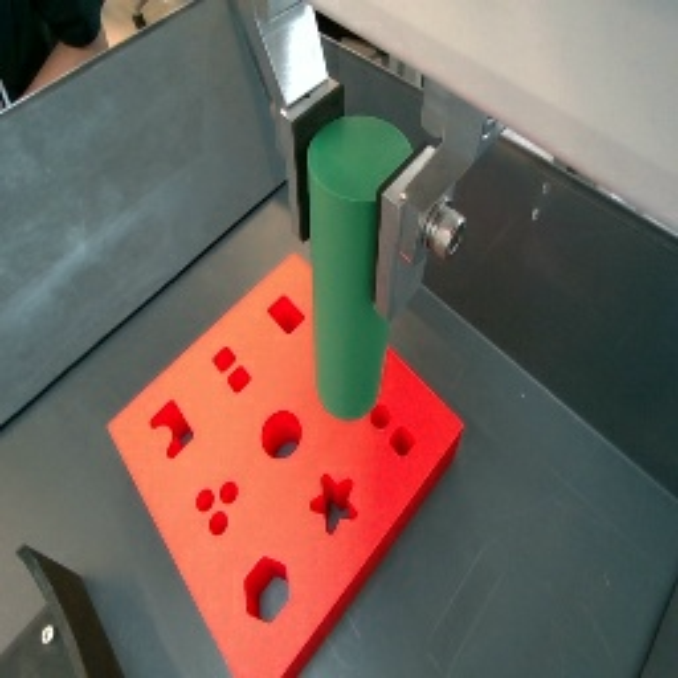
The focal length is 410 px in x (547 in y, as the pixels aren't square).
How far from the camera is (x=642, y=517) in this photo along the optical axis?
0.35 metres

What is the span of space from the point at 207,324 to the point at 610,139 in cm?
45.8

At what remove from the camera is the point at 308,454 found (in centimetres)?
34.8

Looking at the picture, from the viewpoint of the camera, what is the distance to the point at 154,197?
1.657 ft

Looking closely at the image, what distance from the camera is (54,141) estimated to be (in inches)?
18.26

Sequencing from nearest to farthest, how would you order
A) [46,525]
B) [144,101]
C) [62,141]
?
[46,525], [62,141], [144,101]

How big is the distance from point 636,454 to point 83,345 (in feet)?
1.88

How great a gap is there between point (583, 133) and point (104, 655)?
39.3 cm

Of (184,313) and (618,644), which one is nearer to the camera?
(618,644)

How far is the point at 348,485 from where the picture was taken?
341mm

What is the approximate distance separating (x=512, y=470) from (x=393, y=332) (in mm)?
158

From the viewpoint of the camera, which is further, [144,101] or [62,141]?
[144,101]

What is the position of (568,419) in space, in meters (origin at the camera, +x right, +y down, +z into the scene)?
(0.229, 0.059, 0.397)

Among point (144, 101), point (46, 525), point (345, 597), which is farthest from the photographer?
point (144, 101)

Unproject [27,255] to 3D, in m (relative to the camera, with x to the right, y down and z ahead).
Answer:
(-0.333, -0.069, 0.449)

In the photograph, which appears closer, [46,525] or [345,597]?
[345,597]

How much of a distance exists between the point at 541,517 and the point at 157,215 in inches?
19.01

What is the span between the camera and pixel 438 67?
0.254ft

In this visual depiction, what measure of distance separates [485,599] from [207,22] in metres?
0.59

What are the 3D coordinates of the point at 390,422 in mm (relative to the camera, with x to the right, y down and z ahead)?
(51, 54, 356)

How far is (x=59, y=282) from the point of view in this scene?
0.46m

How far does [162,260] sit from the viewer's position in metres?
0.51

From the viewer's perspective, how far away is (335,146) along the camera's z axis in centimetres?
12.6
